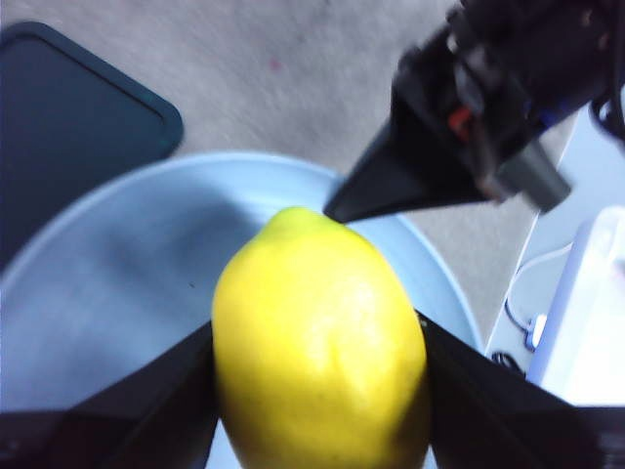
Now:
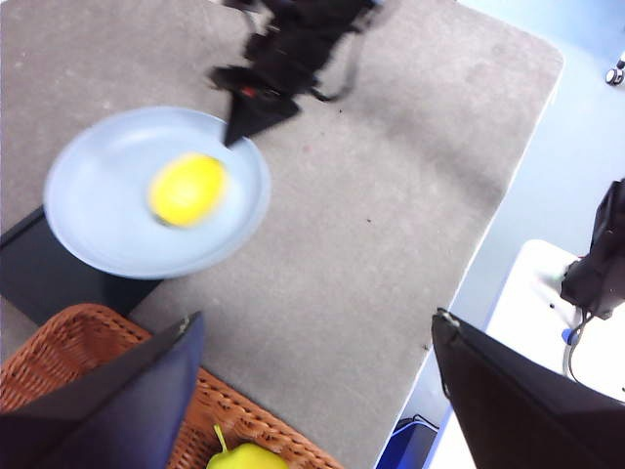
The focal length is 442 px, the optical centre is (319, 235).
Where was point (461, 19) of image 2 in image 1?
out of view
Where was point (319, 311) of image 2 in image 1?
hidden
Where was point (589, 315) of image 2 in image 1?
out of view
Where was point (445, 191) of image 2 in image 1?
hidden
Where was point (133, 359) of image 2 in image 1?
on the gripper
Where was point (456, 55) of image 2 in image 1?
out of view
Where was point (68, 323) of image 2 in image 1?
out of view
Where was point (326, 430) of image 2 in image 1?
out of view
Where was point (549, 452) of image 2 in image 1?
on the gripper
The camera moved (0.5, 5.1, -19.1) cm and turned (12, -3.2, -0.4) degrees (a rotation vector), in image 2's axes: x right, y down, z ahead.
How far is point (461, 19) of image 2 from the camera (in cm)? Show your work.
Match in image 1: out of view, so can't triangulate
Depth by eye ≈ 78.5 cm
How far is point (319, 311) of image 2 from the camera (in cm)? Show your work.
Match in image 1: hidden, so can't triangulate
Depth by eye ≈ 47.4 cm
